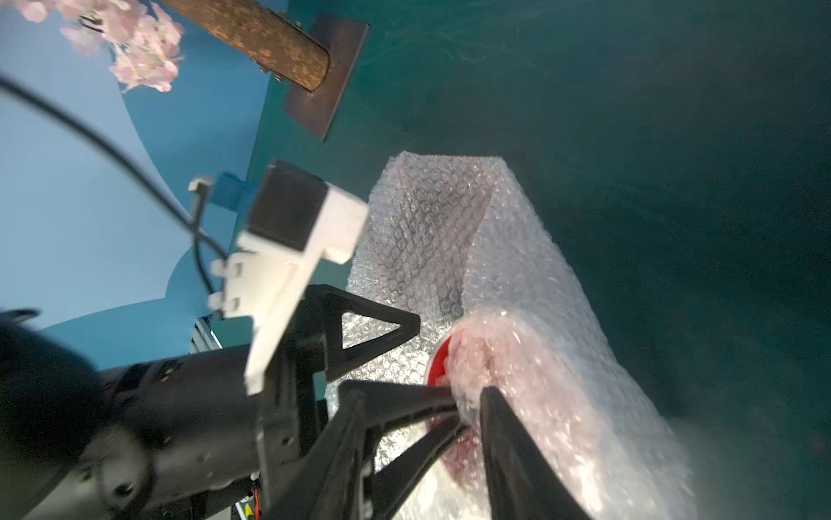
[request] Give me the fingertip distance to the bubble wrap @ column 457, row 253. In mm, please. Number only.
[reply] 162
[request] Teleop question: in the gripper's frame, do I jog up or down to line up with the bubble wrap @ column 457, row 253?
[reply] down
